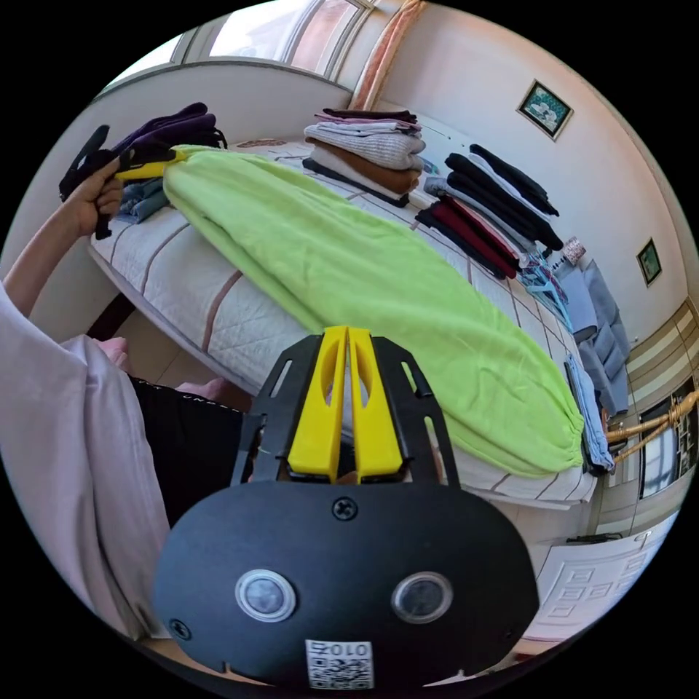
The spot at [214, 304] is how far from the camera, in inches?

10.3

Tell me the distance from the camera to the spot at [389, 178]. Give it in inches.

19.5

Give me the range from the camera to the spot at [470, 188]. Give it in inches.

15.8

